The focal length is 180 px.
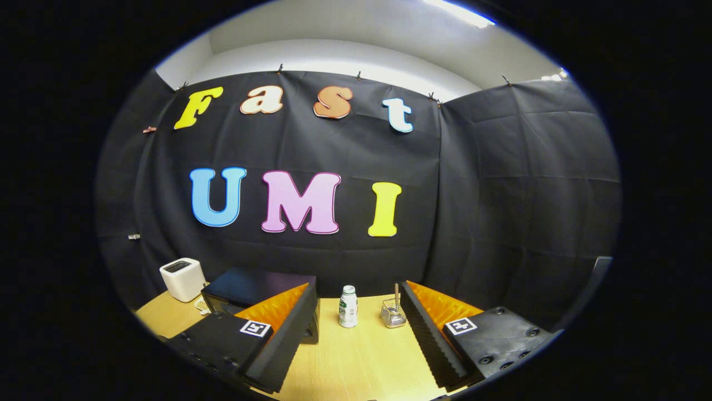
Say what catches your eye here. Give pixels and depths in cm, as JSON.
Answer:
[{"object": "dark toaster oven", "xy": [253, 290], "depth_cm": 39.3}]

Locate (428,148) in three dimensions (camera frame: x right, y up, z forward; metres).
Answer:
(0.459, 0.465, 1.125)

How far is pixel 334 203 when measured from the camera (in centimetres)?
89.5

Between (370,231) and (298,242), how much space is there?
0.38 m

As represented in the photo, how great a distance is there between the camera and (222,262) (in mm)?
689

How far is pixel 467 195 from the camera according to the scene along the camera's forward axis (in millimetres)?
957

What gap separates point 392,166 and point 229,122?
979 mm

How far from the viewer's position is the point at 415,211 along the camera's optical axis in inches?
42.05

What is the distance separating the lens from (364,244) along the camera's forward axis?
0.95m

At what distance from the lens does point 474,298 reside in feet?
2.53

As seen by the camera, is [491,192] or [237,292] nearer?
[237,292]

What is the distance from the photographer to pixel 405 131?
3.450 feet

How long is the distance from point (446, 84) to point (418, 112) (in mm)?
810

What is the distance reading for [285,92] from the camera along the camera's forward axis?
30.48 inches

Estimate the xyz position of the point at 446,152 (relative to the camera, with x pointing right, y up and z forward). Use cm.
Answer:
(58.2, 43.3, 109.0)

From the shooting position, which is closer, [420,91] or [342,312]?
[342,312]

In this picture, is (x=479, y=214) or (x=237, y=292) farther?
(x=479, y=214)

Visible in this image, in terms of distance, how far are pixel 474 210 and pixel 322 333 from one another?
39.89 inches
